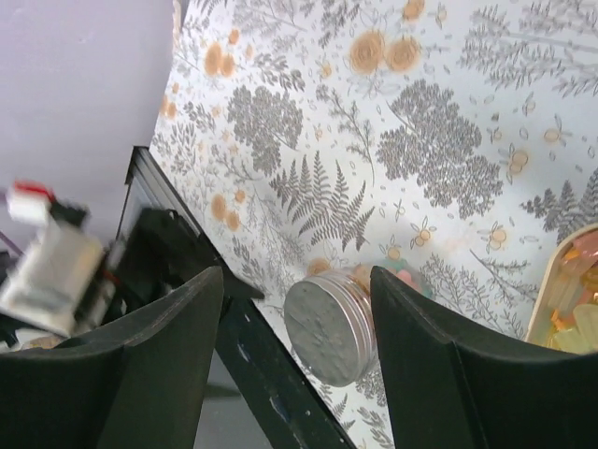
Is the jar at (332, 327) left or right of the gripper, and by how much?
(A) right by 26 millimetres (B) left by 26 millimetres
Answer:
A
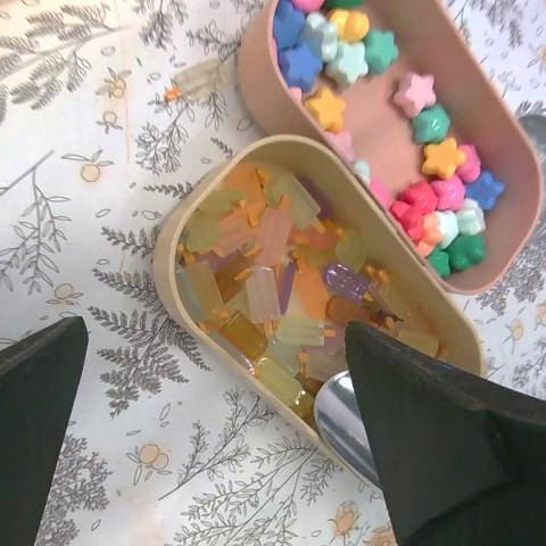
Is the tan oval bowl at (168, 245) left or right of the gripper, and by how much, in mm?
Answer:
left by 19 millimetres
